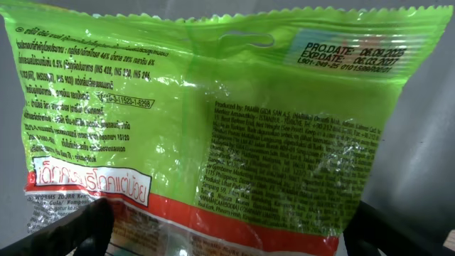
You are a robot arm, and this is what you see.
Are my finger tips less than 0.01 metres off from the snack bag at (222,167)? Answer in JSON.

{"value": false}

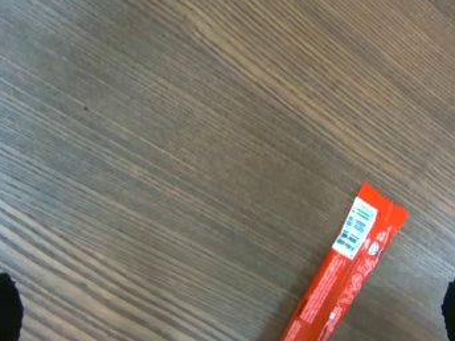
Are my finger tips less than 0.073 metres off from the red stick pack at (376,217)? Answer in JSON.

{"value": false}

